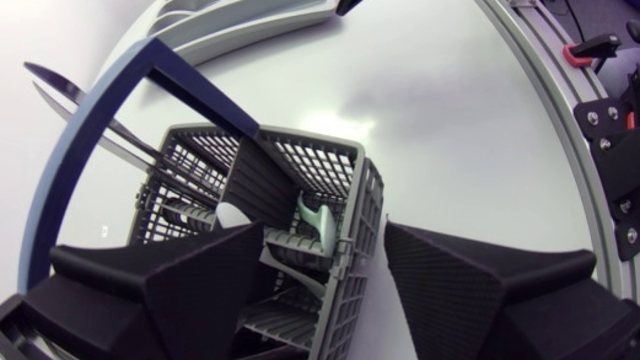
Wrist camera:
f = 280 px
Q: Camera distance of the surface at (317, 37)? (in centimetres) Number only.
A: 34
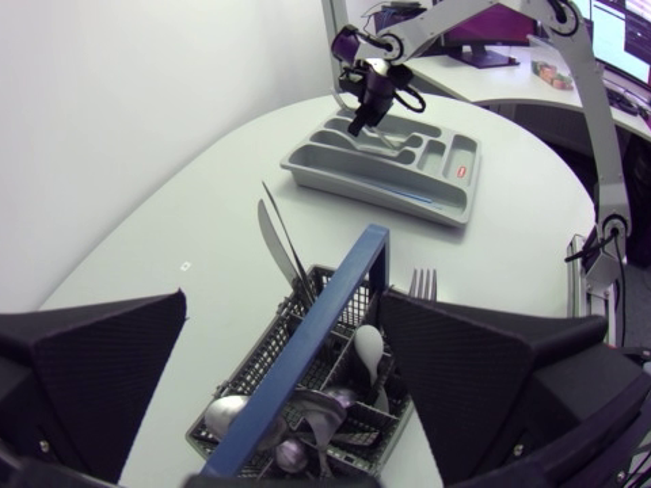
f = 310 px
Q: Camera distance of the blue handle located at (322, 326)? (in centimetres) Number only.
A: 17
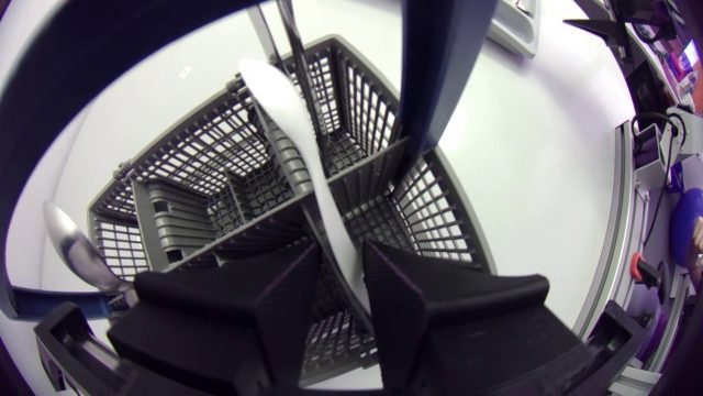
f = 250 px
Q: Camera distance of the surface at (549, 207)? (in centimetres) Number only.
A: 20
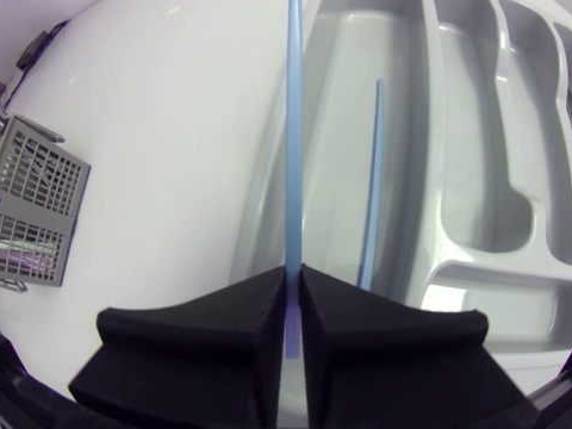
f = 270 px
Q: Camera distance of the surface at (460, 11)? (in centimetres) Number only.
A: 15
